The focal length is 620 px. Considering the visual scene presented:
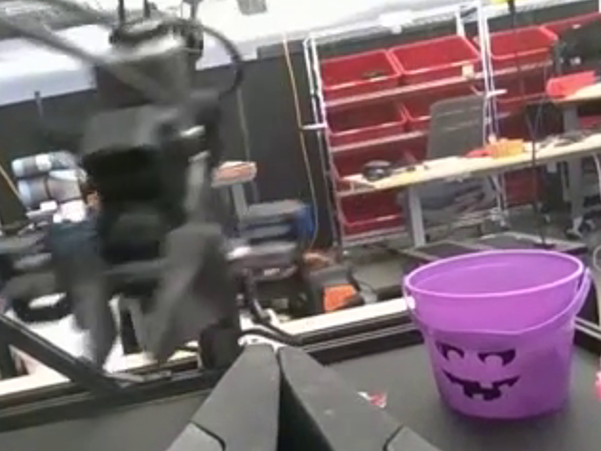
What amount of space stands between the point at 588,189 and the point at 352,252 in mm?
1521

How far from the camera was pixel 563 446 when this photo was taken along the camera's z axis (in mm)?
489

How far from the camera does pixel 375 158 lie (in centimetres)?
423.4

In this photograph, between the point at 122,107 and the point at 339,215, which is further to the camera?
the point at 339,215

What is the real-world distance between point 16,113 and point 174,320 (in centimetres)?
473.7

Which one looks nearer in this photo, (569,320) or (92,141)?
(92,141)

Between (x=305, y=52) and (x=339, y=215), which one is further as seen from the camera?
(x=305, y=52)

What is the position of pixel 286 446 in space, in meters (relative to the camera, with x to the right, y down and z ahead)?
(-0.002, 0.032, 0.088)

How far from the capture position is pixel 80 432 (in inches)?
24.56

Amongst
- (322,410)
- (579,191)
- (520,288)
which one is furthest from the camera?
(579,191)

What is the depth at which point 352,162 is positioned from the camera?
4.228 m

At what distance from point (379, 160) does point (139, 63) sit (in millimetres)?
3896

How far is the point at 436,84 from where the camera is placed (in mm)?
4221

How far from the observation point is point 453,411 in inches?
22.23

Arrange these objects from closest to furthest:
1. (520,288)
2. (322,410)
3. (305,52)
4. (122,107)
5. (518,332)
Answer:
(322,410)
(122,107)
(518,332)
(520,288)
(305,52)

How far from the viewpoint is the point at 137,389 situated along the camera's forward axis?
0.687 m

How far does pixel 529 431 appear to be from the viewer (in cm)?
51.7

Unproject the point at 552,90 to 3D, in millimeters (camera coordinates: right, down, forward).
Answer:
(1540, -830, 4091)

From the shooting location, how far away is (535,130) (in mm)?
4080

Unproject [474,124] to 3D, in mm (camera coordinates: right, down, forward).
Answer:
(1027, -600, 3906)

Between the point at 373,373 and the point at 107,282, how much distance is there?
41.0 centimetres

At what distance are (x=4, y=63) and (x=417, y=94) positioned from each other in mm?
3124

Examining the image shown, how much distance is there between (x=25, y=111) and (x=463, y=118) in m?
3.102
